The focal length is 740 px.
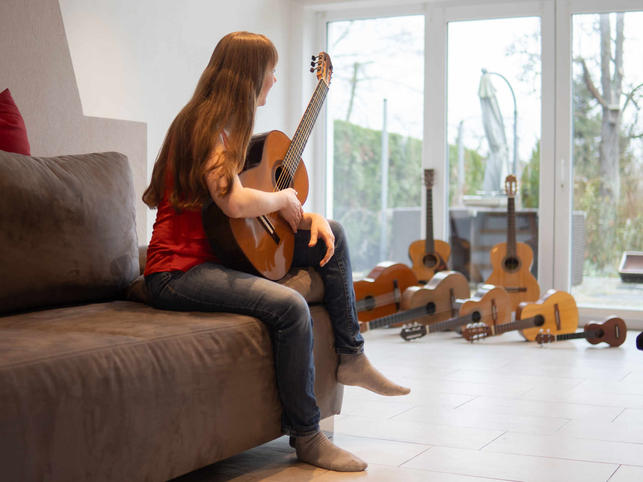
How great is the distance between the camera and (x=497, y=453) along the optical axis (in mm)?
2006

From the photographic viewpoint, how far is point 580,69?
456cm

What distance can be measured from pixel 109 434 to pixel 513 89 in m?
3.90

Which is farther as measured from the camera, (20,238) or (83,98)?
(83,98)

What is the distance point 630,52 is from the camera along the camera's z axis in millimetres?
4471

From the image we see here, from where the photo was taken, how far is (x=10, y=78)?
2.70 m

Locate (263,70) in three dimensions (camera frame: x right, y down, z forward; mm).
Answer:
(-154, -456, 1960)

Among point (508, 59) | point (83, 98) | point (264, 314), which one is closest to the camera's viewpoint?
point (264, 314)

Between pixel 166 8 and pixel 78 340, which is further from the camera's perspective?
pixel 166 8

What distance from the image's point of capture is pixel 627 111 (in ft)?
14.7

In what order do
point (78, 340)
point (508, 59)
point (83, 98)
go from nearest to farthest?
point (78, 340) < point (83, 98) < point (508, 59)

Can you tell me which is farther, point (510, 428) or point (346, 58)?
point (346, 58)

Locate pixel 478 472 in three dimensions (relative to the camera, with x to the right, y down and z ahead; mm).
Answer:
(394, 583, 1849)

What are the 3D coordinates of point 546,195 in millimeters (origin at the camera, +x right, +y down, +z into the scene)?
(1417, -286, 4614)

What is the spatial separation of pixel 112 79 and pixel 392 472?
244 cm

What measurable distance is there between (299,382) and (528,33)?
3.57m

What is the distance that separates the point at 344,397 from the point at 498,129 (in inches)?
103

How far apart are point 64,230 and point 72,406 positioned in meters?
0.69

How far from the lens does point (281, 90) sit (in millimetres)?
4964

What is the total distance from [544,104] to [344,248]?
2.94 m

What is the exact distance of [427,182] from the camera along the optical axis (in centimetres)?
474

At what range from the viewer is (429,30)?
4873 millimetres

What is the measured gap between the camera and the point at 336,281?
2096 millimetres
